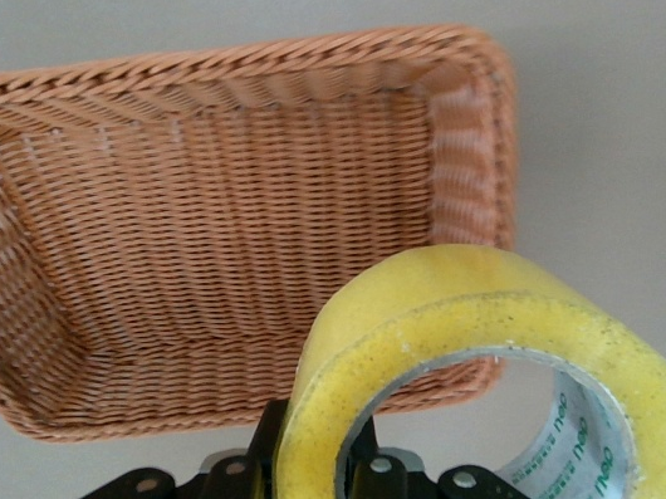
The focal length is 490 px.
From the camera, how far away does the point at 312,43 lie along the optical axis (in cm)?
22.9

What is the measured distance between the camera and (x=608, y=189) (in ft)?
1.060

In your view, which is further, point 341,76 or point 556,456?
point 341,76

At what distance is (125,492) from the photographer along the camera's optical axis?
0.353 feet

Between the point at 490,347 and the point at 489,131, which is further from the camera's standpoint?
the point at 489,131

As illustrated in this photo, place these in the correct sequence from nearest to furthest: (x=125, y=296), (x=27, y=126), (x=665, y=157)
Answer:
(x=27, y=126), (x=665, y=157), (x=125, y=296)

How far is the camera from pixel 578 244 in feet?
1.125

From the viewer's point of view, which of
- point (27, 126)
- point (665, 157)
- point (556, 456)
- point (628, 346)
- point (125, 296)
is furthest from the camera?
point (125, 296)

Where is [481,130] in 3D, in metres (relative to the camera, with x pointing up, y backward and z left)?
(0.064, -0.257, -0.080)

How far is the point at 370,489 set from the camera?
10.6 centimetres

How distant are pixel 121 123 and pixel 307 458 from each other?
251mm

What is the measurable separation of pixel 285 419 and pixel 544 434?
9.2cm

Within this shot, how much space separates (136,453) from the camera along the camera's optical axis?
43.7 cm

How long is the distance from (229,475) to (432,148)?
0.787 feet

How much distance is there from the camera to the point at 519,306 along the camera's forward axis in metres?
0.109

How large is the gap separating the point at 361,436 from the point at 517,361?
0.978 feet

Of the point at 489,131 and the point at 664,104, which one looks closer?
the point at 489,131

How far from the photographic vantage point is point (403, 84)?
28.2 centimetres

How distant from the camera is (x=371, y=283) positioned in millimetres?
143

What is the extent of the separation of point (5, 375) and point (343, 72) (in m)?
0.294

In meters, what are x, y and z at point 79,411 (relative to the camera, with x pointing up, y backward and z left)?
(-0.117, -0.355, 0.182)

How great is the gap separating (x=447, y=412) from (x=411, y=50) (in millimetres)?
308

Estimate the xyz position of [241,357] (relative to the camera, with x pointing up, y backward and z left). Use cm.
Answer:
(-8.1, -36.6, 6.8)
